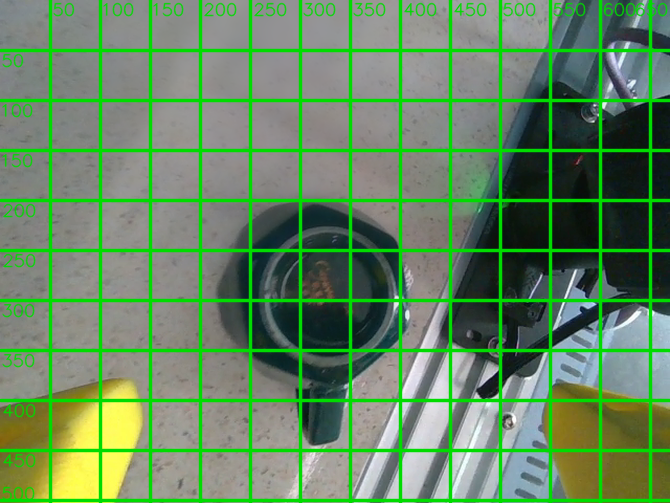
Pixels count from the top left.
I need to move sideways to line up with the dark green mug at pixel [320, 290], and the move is 0.007 m left.
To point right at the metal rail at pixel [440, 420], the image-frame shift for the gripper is down.
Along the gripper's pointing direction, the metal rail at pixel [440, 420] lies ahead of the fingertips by 0.116 m.
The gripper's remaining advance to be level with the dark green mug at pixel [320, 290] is 0.049 m.
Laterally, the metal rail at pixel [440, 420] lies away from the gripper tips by 0.064 m right.
